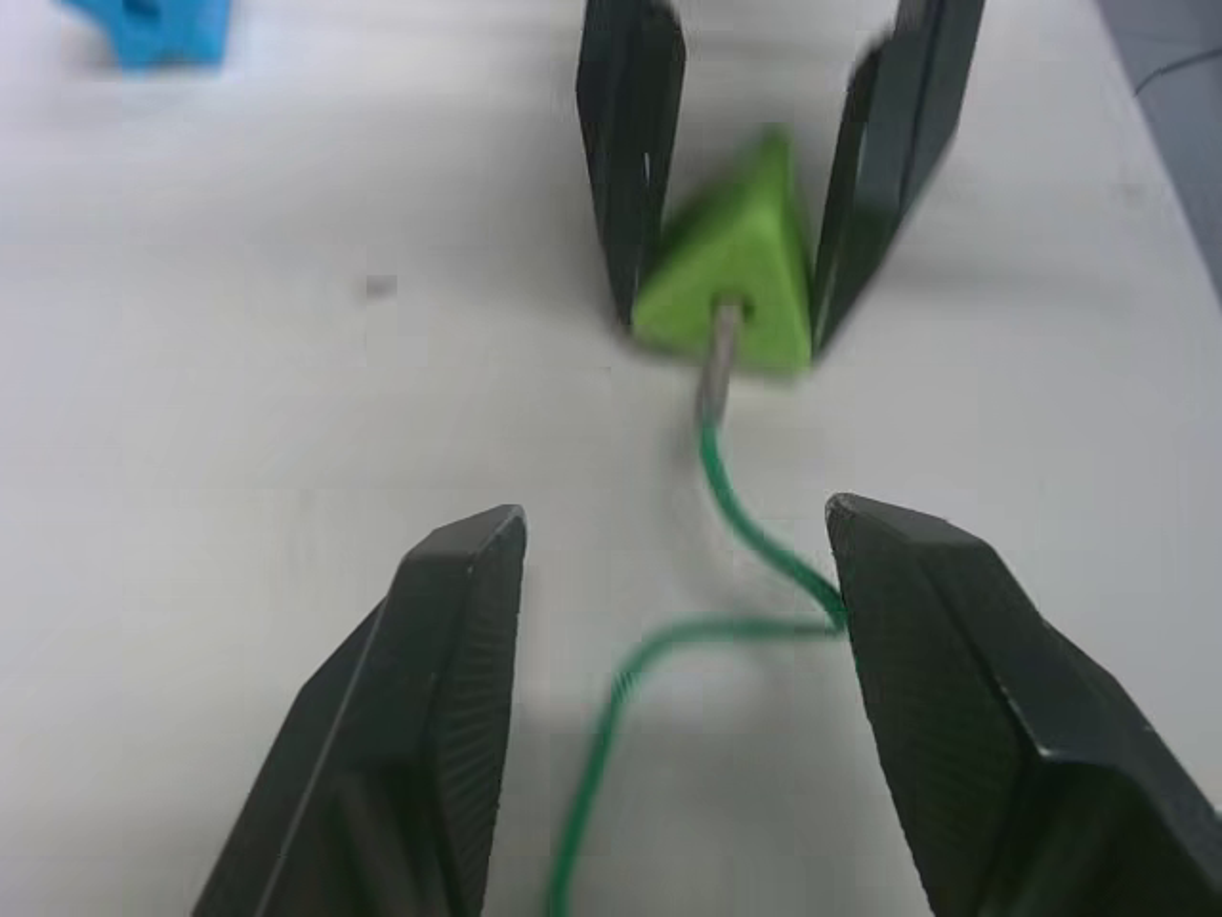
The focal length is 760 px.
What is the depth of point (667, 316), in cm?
12.8
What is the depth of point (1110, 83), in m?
0.174
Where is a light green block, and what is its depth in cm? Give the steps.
Location: (724, 270)
Opposite edges: (657, 253), (808, 253)
Span in pixels = 808 - 657 = 151 px
Real span ~ 2.6 cm
Depth = focal length * real span / span in pixels = 760 * 2.6 / 151 = 13.1 cm
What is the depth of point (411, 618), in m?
0.067
